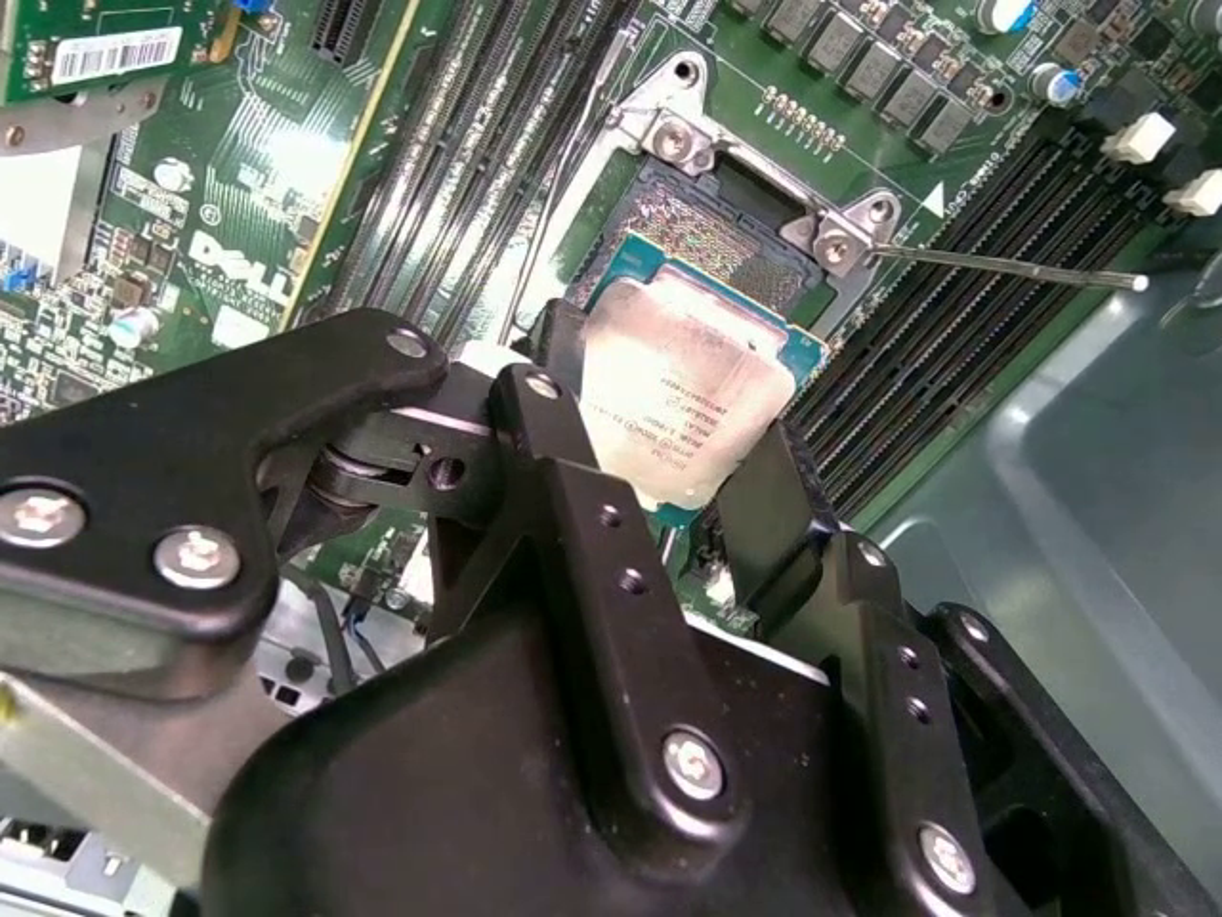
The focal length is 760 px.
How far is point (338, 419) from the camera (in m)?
0.093
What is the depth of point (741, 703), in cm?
8.4
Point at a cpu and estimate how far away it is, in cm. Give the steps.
Position in the image: (684, 390)
Edges: (587, 301), (757, 441)
Span in pixels = √((757 − 587)² + (441 − 301)²) = 220 px
Real span ≈ 4.5 cm
Distance from the camera = focal length × real span / span in pixels = 760 × 4.5 / 220 = 15.5 cm
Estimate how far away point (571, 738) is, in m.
0.069
